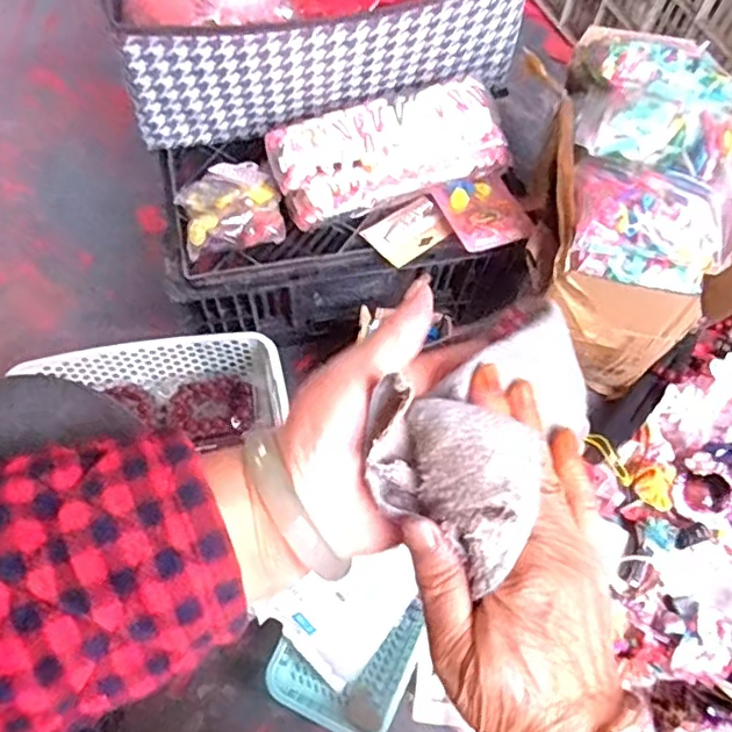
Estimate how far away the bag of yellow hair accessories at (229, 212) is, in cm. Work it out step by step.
Opposite edges: (185, 218), (281, 197)
Physical span: about 9.7 cm
Span in pixels = sqrt((281 - 185)^2 + (218 - 197)^2) = 98 px
Focal length: about 690 px
Depth = focal length * physical span / span in pixels = 690 * 9.7 / 98 = 68.3 cm
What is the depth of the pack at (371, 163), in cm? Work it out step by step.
Opposite edges: (276, 185), (498, 118)
Physical span: about 23.4 cm
Span in pixels = sqrt((498 - 276)^2 + (185 - 118)^2) = 232 px
Depth = focal length * physical span / span in pixels = 690 * 23.4 / 232 = 69.6 cm
